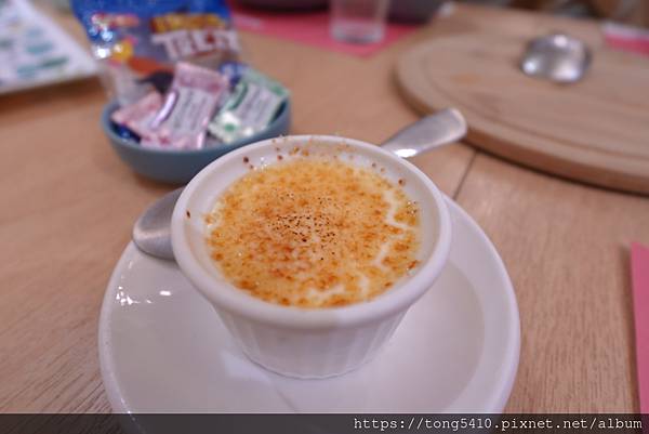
Need the creme brulee dessert at (315,233)'s length. Use inches.
Approx. 3.0 inches.

Need the white saucer plate's length. Use inches.
Approx. 5.4 inches.

Need the metal spoon at (396,144)'s length. Use inches.
Approx. 6.2 inches.

Tell me which of the white saucer plate and the metal spoon at (396,144) sits nearer to the lens.
The white saucer plate.

Is the dessert in ceramic cup at (325,306)'s width under 8 inches? Reply YES or NO.
YES.

